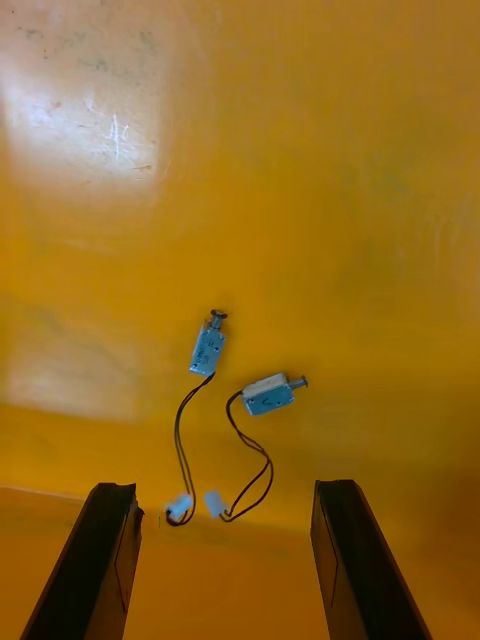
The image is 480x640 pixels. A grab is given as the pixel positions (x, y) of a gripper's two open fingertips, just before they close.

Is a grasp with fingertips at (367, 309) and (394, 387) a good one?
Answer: No

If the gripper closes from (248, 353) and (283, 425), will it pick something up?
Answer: Yes

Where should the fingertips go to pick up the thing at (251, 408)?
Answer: [[260, 357], [286, 417]]

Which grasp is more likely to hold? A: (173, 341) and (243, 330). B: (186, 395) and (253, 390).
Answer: A

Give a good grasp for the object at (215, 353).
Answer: [[171, 333], [248, 346]]

